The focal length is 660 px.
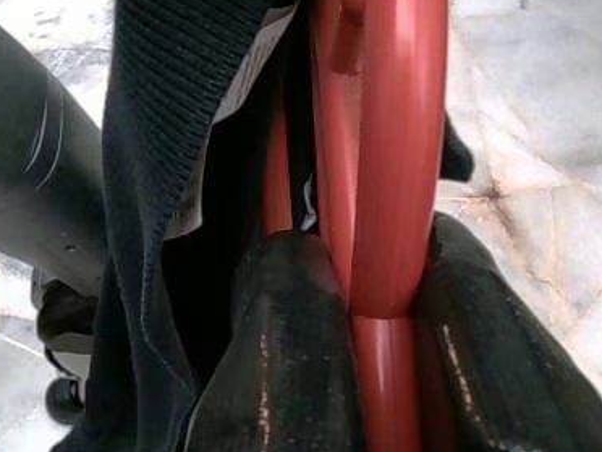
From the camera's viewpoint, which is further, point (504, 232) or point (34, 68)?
point (504, 232)

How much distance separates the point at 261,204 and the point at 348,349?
0.056 meters

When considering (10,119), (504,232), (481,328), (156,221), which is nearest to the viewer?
(481,328)

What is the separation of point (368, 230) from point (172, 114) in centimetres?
3.3

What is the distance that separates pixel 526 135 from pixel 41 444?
877mm

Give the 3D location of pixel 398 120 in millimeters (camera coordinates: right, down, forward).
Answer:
(10, -10, 66)

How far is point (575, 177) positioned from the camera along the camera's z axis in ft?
3.499

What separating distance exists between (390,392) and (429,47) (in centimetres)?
3.6

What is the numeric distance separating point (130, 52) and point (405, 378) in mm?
54

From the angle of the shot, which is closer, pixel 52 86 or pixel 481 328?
pixel 481 328

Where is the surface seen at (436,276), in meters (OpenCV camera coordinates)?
(0.015, 0.006, 0.071)

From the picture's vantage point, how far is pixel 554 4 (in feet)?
4.177

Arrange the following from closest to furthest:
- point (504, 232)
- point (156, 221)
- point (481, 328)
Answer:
point (481, 328), point (156, 221), point (504, 232)

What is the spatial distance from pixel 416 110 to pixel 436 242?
18 mm

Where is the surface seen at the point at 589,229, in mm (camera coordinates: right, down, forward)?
(451, 6, 1016)

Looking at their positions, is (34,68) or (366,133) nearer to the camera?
(366,133)

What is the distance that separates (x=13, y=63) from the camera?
258mm

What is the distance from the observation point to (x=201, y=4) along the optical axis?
3.17 inches

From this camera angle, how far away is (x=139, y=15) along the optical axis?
0.083 meters

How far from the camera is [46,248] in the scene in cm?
31.4

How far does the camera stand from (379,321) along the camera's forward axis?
0.234 ft

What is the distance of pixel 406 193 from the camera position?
0.222 ft

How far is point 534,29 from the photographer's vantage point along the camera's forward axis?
1232mm
